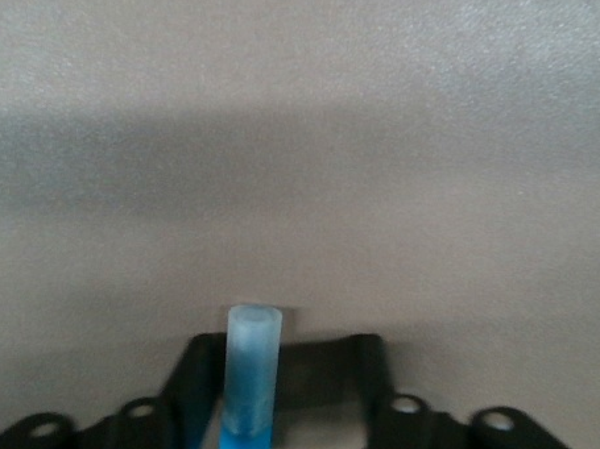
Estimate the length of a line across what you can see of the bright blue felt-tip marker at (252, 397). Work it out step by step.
Actual span ≈ 1.4 cm
Opposite edges: (224, 396), (274, 399)
Span in the image = sqrt((274 - 224)^2 + (399 - 396)^2) = 50 px
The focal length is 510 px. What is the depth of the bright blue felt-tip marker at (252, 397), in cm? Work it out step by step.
Depth = focal length * actual span / span in the image = 510 * 1.4 / 50 = 14.3 cm
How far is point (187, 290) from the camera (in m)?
0.15
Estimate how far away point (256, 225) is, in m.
0.15
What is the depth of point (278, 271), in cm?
15.0
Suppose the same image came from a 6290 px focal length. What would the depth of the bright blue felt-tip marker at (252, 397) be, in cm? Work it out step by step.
Depth = focal length * actual span / span in the image = 6290 * 1.4 / 50 = 176.1 cm
